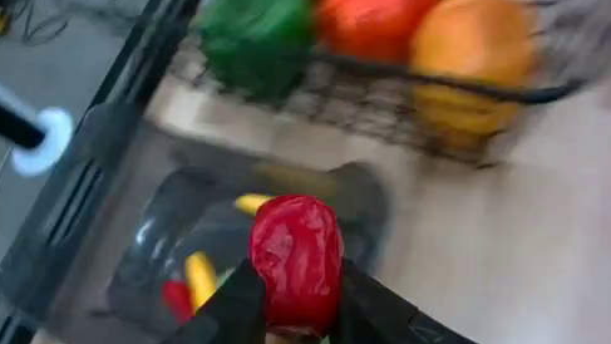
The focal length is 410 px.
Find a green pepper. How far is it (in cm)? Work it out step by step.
Position in the image: (254, 23)
Edge pixels: (201, 37), (313, 37)
Apparent span = 313 - 201 = 112 px
Real span ≈ 7.4 cm
Depth = focal length × real span / apparent span = 410 × 7.4 / 112 = 27.1 cm
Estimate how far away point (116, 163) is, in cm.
28.0
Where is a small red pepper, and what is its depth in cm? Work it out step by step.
Position in the image: (296, 239)
Edge pixels: (289, 332), (299, 195)
Apparent span = √((299 - 289)² + (332 - 195)²) = 137 px
Real span ≈ 3.2 cm
Depth = focal length × real span / apparent span = 410 × 3.2 / 137 = 9.6 cm
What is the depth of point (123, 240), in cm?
31.0
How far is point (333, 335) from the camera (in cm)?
9.7
